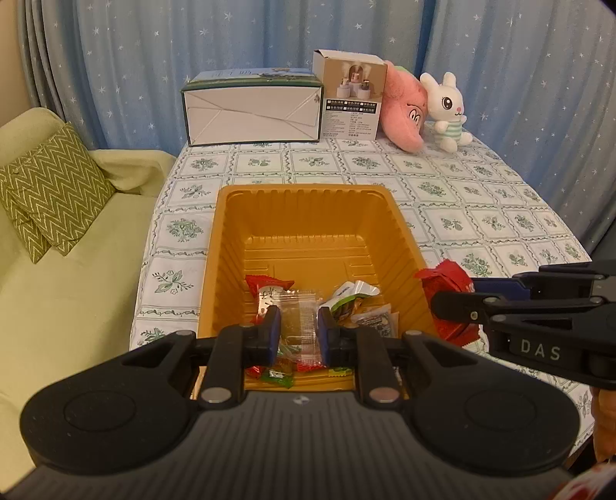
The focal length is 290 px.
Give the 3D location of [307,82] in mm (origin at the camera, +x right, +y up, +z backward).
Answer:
(13, 314, -500)

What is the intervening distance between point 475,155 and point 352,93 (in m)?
0.363

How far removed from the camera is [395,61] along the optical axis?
0.648 m

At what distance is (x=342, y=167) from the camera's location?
1.681 ft

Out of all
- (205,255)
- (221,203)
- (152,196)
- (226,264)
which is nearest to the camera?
(226,264)

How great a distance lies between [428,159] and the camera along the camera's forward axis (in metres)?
0.566

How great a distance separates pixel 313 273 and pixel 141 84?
1.006 meters

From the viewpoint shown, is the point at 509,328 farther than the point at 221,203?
No

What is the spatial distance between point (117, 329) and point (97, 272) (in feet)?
0.681

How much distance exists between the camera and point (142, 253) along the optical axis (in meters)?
0.784

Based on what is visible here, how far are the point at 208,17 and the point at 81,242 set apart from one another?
33.34 inches

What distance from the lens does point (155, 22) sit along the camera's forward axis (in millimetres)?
651

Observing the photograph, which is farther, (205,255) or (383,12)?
(383,12)

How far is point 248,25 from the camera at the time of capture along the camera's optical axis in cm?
66.9

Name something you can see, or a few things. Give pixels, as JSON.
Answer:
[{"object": "clear wrapped snack", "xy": [299, 327]}]

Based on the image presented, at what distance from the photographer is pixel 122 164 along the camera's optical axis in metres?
0.910

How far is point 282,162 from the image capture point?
0.510m

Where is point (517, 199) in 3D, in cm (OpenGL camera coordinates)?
(47.5, 9.7, -49.3)
